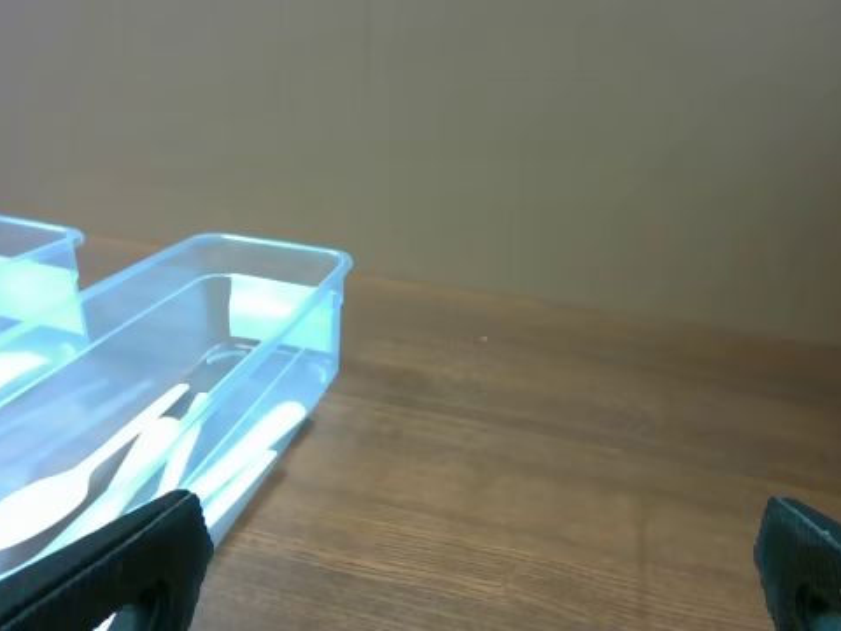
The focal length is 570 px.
What advance is still needed to bring the fingertips level with the container at x=212, y=318, in metres? Answer: 0.354 meters
For the next grasp on the white spoon at x=41, y=502, shift left or shift right? Answer: left
Is the container at x=212, y=318 located at the right of the gripper, in this picture? (yes/no) Answer: no
How far forward must the end effector still travel before its fingertips draw even with the white spoon at x=41, y=502, in metres? Answer: 0.170 meters
